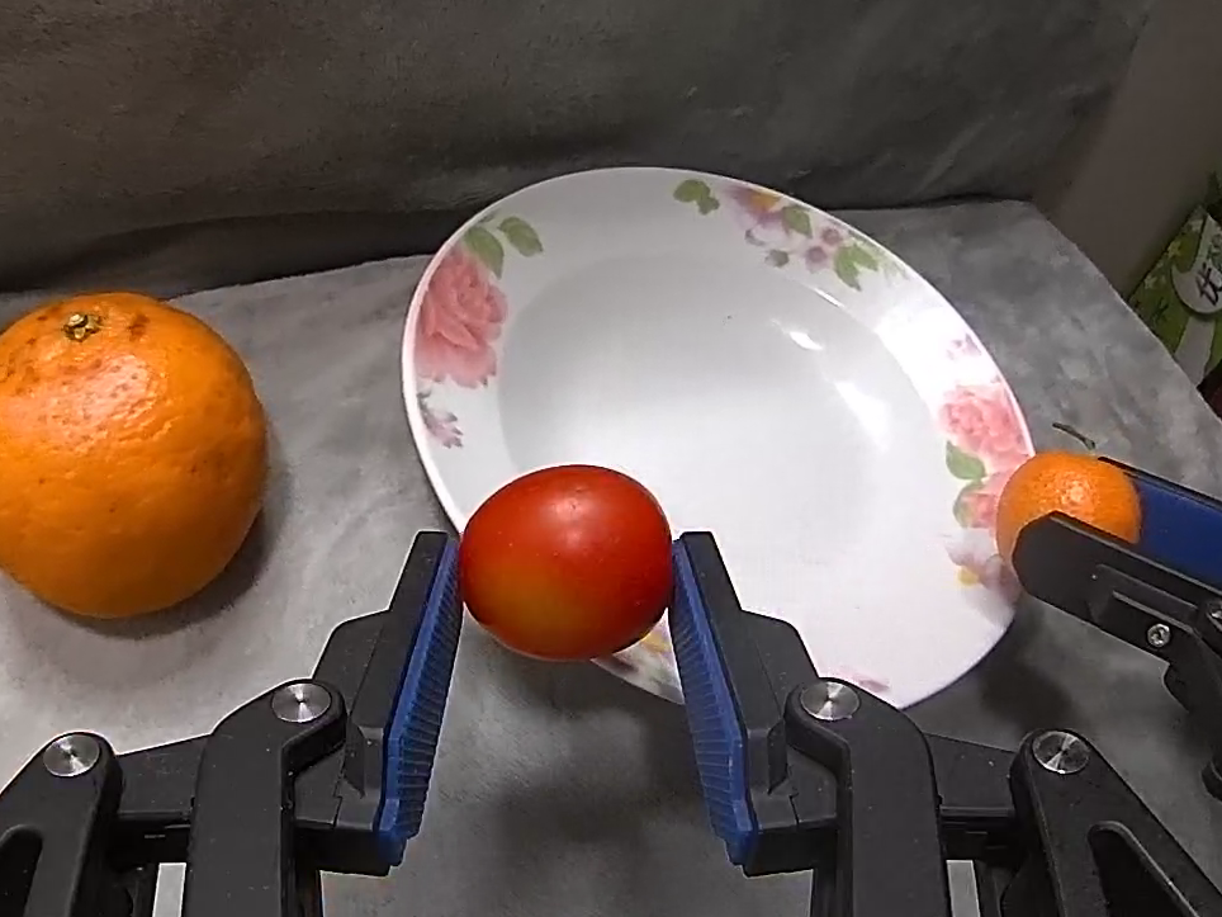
- Would it be wrong to call the large orange at (112, 422) the larger one compared with the red tomato at (569, 549)?
A: yes
B: no
- B
- If the red tomato at (569, 549) were mistakenly moved to exactly where the large orange at (112, 422) is, would it shift to the right or left?
A: right
B: left
- B
- Which would need the smaller protective sleeve, the red tomato at (569, 549) or the large orange at (112, 422)?
A: the large orange
B: the red tomato
- B
- Is pulling the large orange at (112, 422) to the left in the photo a way to move it away from the red tomato at (569, 549)?
A: no
B: yes
- B
